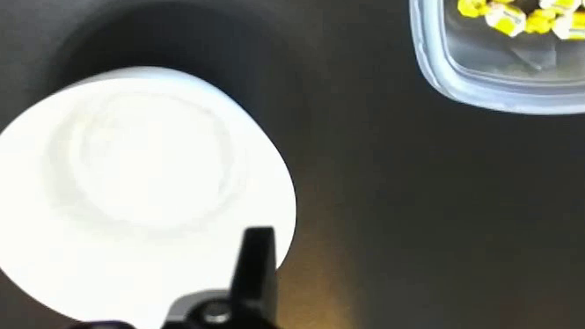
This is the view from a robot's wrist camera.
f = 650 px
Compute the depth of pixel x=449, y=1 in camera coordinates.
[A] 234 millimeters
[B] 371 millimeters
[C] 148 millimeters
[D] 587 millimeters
B
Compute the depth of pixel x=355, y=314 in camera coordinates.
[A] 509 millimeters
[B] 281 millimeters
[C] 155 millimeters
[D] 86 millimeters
A
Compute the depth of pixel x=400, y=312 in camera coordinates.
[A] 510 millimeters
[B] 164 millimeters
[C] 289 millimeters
A
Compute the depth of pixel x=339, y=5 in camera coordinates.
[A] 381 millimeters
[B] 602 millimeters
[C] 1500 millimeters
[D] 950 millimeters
A
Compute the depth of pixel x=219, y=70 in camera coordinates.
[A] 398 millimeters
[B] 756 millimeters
A
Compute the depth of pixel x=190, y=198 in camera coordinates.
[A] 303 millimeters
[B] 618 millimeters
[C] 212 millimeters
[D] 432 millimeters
D
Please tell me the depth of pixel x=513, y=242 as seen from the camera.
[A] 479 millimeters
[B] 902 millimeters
A
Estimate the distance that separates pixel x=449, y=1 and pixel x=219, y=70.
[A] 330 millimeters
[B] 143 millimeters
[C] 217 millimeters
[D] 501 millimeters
B
